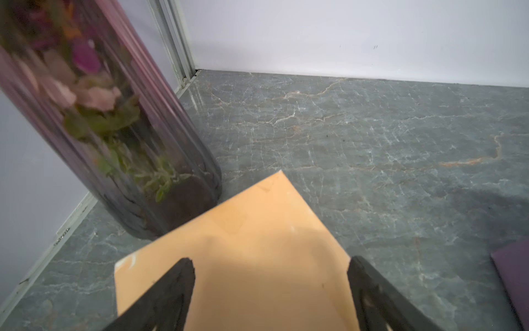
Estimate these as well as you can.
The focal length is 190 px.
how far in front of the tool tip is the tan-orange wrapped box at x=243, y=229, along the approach Approx. 1.2 inches.
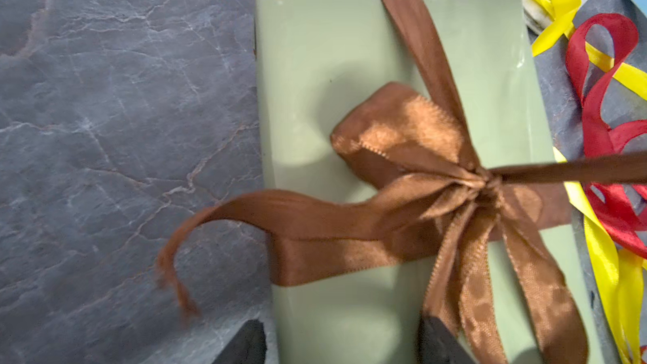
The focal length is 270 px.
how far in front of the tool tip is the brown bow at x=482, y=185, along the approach Approx. 1.0 inches.
